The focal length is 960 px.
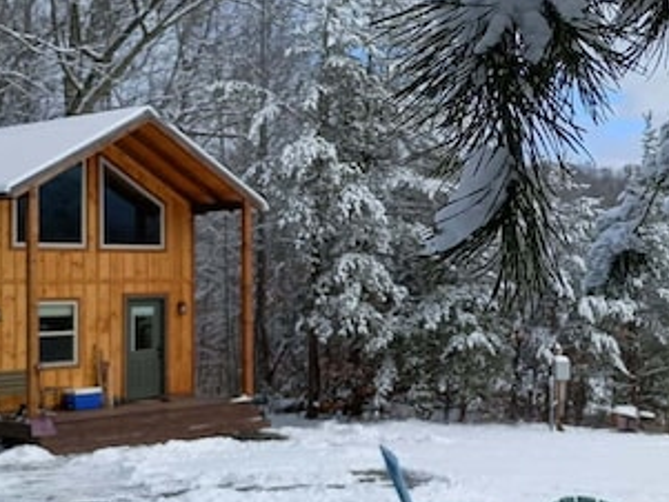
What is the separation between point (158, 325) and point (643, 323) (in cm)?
656

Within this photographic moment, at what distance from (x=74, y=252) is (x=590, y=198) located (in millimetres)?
6127

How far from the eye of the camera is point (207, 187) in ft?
42.2

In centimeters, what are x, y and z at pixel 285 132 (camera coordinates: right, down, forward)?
(-72, -181, 1491)

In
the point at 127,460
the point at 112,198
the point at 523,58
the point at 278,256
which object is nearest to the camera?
the point at 523,58

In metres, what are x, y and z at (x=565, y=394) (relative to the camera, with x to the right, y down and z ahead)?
(3.18, 1.99, 12.92)

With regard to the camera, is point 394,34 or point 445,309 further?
point 445,309

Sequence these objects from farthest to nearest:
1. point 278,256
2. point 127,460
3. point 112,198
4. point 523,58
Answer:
point 278,256 > point 112,198 > point 127,460 > point 523,58

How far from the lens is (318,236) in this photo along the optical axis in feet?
42.7

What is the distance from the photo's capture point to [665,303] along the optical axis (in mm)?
12919

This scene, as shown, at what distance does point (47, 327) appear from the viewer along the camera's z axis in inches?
459

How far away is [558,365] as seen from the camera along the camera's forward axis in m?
11.6

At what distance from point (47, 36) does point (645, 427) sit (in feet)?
43.0

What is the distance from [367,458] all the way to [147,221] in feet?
15.5

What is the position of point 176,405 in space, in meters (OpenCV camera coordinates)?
(-1.82, 1.82, 11.70)

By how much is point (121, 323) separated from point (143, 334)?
405 mm

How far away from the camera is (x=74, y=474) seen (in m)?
9.48

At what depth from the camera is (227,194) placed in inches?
502

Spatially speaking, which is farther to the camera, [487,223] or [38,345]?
[38,345]

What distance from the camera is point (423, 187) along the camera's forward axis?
12.0 meters

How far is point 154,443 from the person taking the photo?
11338 millimetres

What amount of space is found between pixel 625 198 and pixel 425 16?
2013 millimetres

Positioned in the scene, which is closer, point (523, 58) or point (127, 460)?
point (523, 58)
